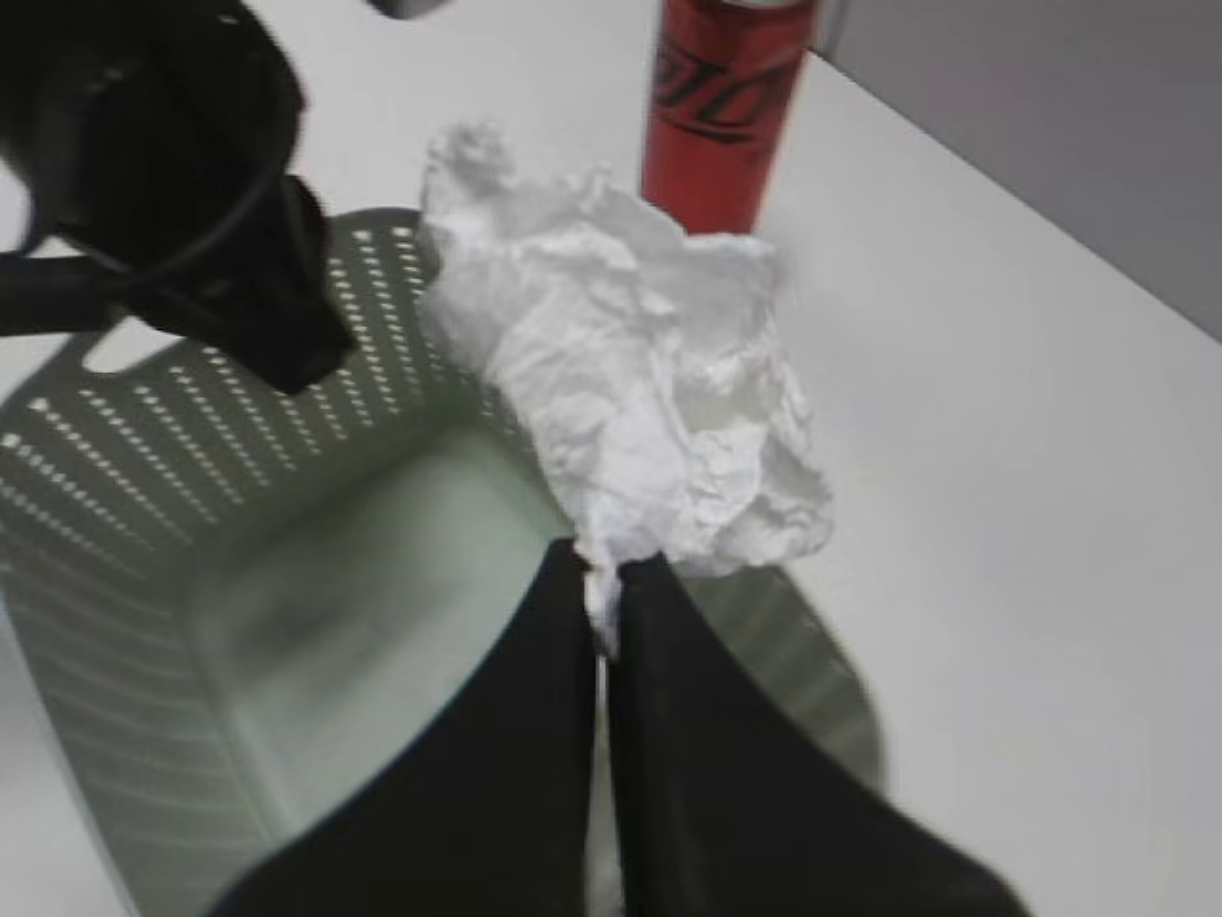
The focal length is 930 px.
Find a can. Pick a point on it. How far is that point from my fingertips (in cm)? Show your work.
Where the fingertips would meet: at (605, 620), depth ≈ 12.1 cm
Can: at (737, 106), depth ≈ 30.1 cm
Forward = object depth − fingertip depth = 30.1 − 12.1 = 18.0 cm
Right of the fingertips ≈ 4.0 cm
Down from the fingertips ≈ -12.7 cm
Straight-line distance = √(forward² + right² + down²) = √(18.0² + 4.0² + (-12.7)²) = 22.4 cm
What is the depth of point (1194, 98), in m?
0.374
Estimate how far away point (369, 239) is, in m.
0.277
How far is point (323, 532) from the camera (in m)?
0.342
